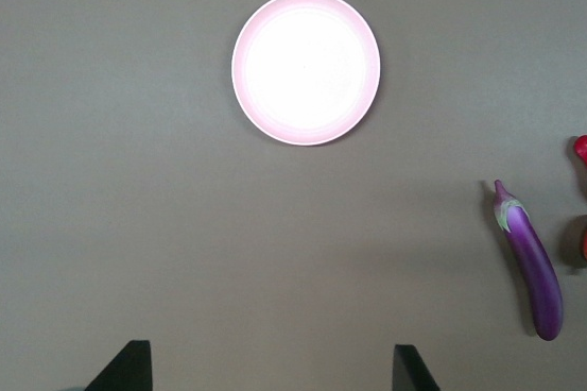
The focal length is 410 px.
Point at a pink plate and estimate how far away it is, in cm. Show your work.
Pixel: (306, 62)
Edge pixels: (232, 68), (379, 68)
Apparent size = 379 - 232 = 147 px
Actual size ≈ 19.5 cm
Depth = focal length * actual size / apparent size = 410 * 19.5 / 147 = 54.4 cm
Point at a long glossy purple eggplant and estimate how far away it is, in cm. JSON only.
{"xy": [539, 274], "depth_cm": 56.6}
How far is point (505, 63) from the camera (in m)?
0.552
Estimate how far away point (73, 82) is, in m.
0.587
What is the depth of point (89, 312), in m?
0.649
